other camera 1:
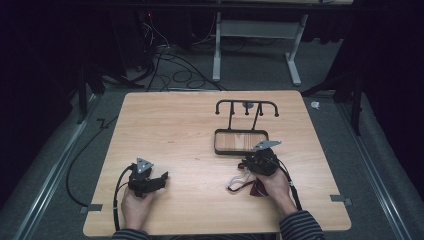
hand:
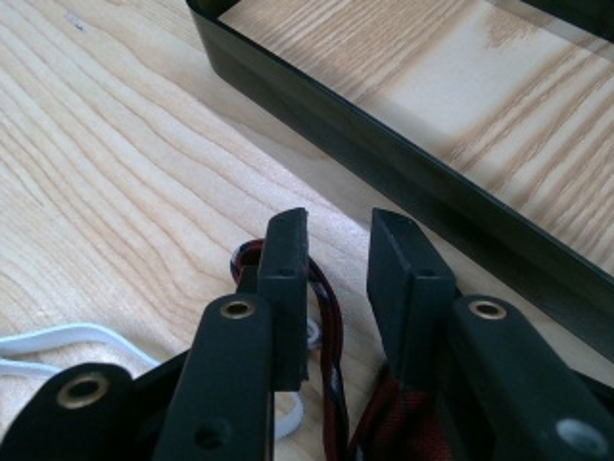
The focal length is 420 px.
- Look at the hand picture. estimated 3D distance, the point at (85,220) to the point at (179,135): 4.4cm
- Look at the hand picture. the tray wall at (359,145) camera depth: 12.5cm
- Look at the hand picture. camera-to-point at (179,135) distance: 15.4cm
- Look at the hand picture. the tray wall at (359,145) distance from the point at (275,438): 8.5cm
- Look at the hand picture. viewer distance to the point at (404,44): 15.3cm
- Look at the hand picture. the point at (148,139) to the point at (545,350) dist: 14.2cm
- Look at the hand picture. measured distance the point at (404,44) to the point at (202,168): 8.6cm
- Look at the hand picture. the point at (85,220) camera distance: 14.1cm
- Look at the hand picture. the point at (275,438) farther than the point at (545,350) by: 4.7cm
